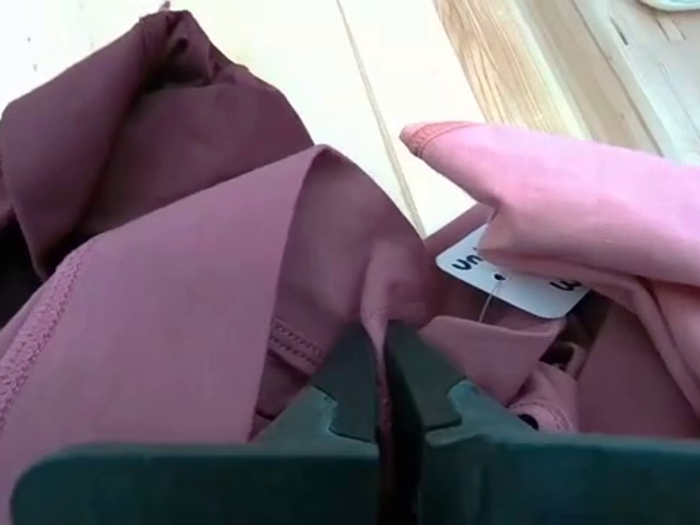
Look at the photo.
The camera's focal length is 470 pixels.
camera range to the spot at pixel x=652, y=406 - 11.3 centimetres
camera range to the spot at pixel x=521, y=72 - 21.2 centimetres
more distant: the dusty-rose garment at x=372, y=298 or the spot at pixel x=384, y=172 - The spot at pixel x=384, y=172
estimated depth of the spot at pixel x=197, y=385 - 7.9 centimetres
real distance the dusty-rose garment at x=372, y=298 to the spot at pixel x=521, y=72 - 15.6 centimetres
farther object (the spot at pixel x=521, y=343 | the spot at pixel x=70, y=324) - The spot at pixel x=521, y=343
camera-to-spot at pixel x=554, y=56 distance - 22.1 centimetres
